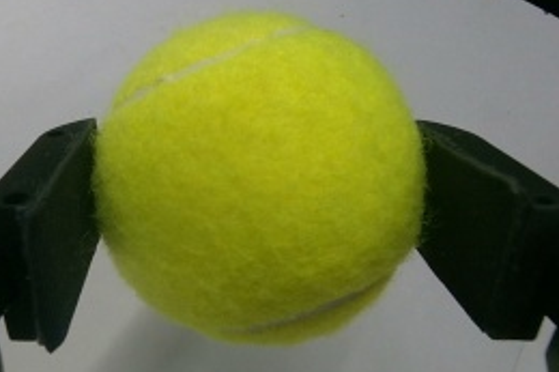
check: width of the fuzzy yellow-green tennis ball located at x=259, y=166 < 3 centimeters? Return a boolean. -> false
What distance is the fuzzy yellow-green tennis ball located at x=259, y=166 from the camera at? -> 8.1 centimeters
